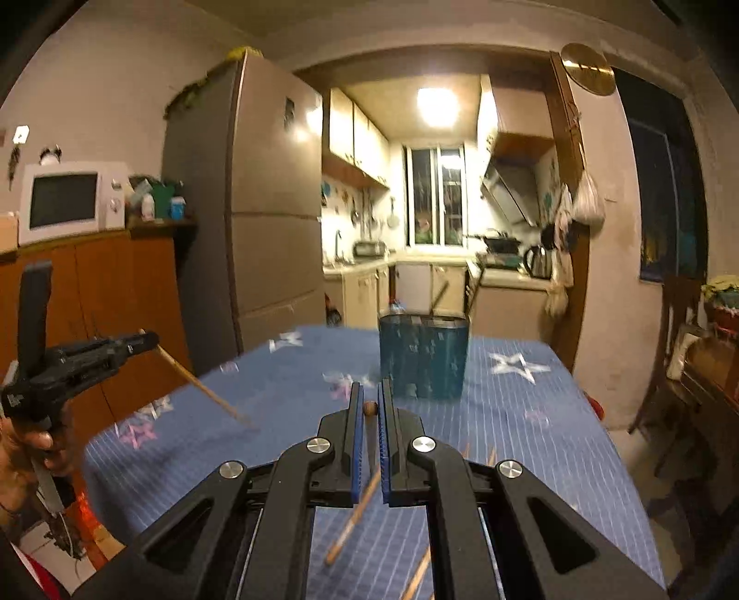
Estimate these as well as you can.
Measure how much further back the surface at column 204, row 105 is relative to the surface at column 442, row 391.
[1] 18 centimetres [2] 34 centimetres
2
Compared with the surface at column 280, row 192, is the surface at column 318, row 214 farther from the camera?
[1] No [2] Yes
2
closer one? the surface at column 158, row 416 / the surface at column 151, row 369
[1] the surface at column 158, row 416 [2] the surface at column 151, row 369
1
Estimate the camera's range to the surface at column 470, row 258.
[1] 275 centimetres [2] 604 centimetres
1
